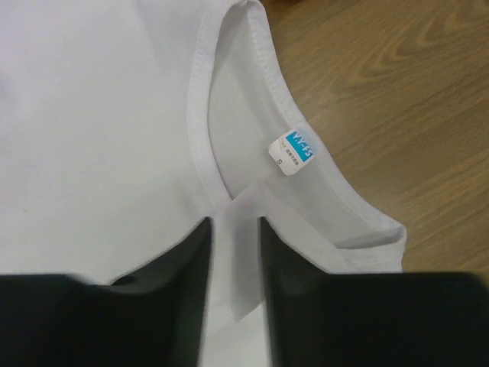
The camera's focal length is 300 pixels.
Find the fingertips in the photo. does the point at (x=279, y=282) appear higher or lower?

Lower.

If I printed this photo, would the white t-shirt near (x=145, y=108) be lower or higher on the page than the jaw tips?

Higher.

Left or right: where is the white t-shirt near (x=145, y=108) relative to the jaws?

Left.

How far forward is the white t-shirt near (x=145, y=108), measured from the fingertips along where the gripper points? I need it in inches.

3.7 inches.

